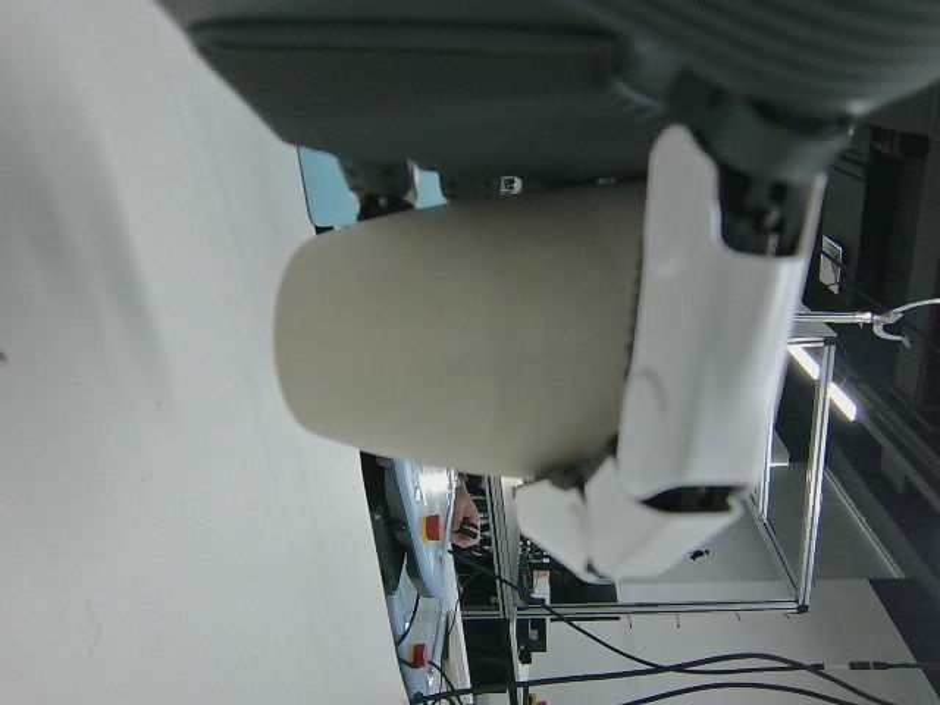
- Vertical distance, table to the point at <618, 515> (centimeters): 18.9
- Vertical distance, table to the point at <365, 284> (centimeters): 14.7
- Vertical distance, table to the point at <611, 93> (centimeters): 19.0
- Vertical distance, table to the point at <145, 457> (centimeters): 0.0
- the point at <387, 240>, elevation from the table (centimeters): 15.1
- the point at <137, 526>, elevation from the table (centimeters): 0.0
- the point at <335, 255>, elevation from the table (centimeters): 14.0
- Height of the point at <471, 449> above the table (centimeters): 16.6
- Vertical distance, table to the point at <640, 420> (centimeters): 19.2
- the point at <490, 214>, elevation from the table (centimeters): 17.1
